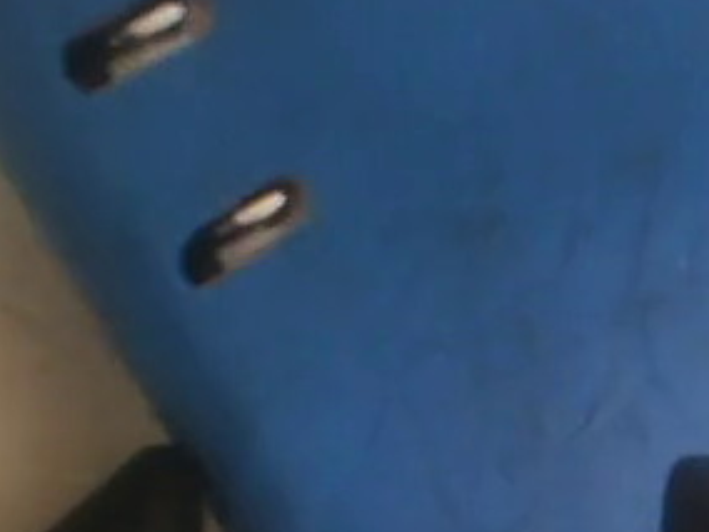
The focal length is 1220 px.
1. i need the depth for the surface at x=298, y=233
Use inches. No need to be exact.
The distance from the camera to the surface at x=298, y=233 is 5 in.
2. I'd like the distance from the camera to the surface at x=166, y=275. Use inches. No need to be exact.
Seen from the camera, the surface at x=166, y=275 lies at a depth of 4 in.
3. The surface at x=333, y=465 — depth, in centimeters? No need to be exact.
The distance from the camera to the surface at x=333, y=465 is 12 cm.
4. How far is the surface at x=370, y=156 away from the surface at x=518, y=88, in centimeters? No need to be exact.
The distance from the surface at x=370, y=156 to the surface at x=518, y=88 is 2 cm.
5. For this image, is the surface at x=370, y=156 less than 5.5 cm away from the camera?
no
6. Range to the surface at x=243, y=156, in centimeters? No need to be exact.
The depth of the surface at x=243, y=156 is 12 cm.
